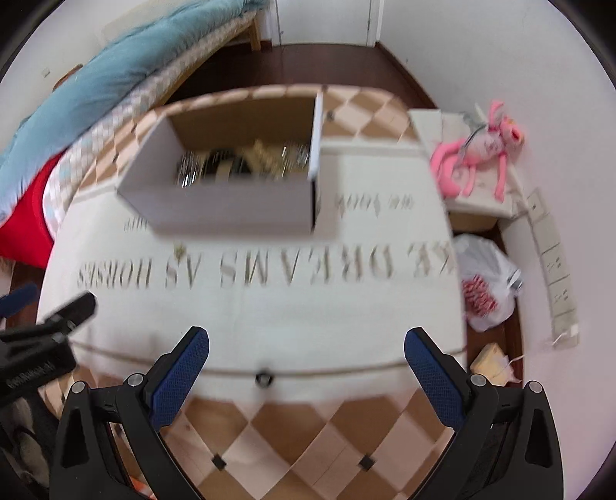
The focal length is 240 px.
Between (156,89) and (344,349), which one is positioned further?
(156,89)

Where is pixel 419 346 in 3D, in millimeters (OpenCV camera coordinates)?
(49, 37, 90)

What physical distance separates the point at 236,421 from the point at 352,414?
0.091 meters

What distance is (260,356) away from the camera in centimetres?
17.1

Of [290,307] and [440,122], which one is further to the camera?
[440,122]

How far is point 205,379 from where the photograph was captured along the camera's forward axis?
0.536ft

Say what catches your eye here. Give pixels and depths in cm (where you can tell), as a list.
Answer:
- white printed cloth [270, 308]: 18.6 cm
- white cardboard box [231, 208]: 18.2 cm
- pink plush toy [481, 150]: 50.7 cm
- blue quilt [116, 65]
- table [308, 442]: 14.3 cm
- plastic bag [485, 285]: 45.4 cm

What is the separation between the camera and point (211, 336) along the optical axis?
0.177 meters

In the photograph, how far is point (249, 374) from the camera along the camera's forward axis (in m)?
0.166

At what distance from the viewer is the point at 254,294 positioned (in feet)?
0.624

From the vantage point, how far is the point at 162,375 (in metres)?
0.066

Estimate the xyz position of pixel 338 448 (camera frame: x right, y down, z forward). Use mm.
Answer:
(26, 145, 140)

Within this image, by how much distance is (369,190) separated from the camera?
22.7 centimetres

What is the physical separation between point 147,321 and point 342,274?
0.185 metres

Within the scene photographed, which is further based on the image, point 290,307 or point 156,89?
point 156,89

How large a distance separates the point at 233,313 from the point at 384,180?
0.645ft

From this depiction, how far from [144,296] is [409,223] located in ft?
0.876

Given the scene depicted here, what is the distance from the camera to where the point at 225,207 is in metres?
0.181
